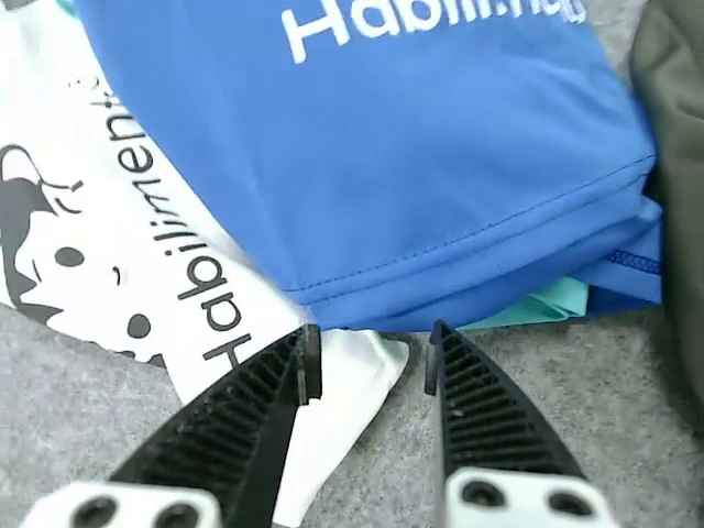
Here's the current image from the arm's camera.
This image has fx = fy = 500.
Operator: Camera distance of the white shirt near (99, 220)? Round it.
Robot: Roughly 18 centimeters
Operator: Camera distance of the spot at (349, 400)? Round it.
Robot: Roughly 19 centimeters
Operator: Camera distance of the spot at (72, 83)? Round it.
Robot: Roughly 19 centimeters
Operator: Camera distance of the spot at (237, 338)? Round it.
Robot: Roughly 17 centimeters
Operator: Camera distance of the spot at (325, 163)? Round it.
Robot: Roughly 15 centimeters
Operator: Camera distance of the spot at (270, 171)? Round it.
Robot: Roughly 16 centimeters
